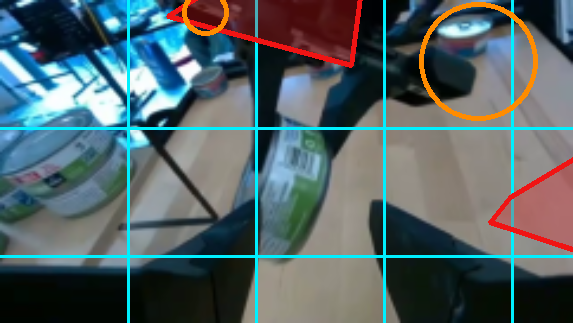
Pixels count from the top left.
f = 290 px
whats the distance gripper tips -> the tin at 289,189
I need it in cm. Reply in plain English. 4.1 cm away.
